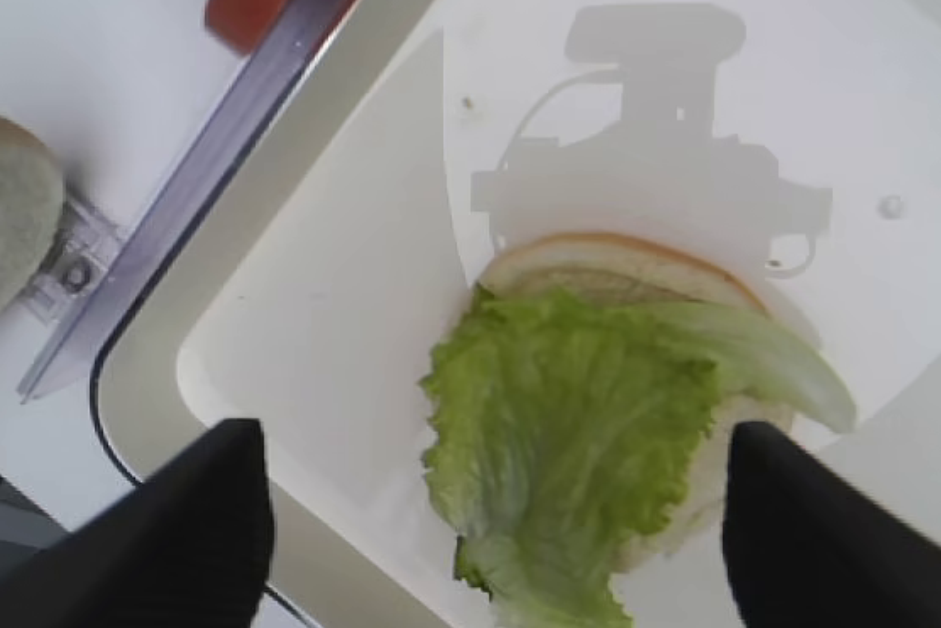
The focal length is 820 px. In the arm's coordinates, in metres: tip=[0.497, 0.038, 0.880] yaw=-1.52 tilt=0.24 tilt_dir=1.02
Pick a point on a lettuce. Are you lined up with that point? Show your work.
Lettuce: pixel (569, 442)
Spot straight below the gripper: (552, 340)
Gap right in the picture ~ 0.005 m
Gap up in the picture ~ -0.023 m
Picture right, in the arm's axes = (cos(yaw), sin(yaw)) = (cos(-1.52), sin(-1.52)) = (0.051, -0.999)
Picture up, in the arm's axes = (-sin(yaw), cos(yaw)) = (0.999, 0.051)
Move = gap right * picture right + gap up * picture up = 0.005 * (0.051, -0.999) + (-0.023) * (0.999, 0.051) = (-0.023, -0.006) m
Target = tip + move = (0.497, 0.038) + (-0.023, -0.006) = (0.474, 0.032) m
Distance to move = sqrt((-0.023)**2 + (-0.006)**2) = 0.024 m
Lined up (within 0.02 m)? 0.024 >= 0.02, so no
